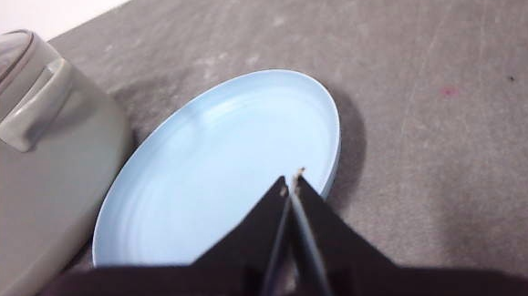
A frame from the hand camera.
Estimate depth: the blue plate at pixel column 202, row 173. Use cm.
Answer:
33.2
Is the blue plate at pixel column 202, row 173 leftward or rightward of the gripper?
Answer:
left
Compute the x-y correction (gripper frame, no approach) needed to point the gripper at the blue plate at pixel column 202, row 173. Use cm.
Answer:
left 7.1 / down 9.8
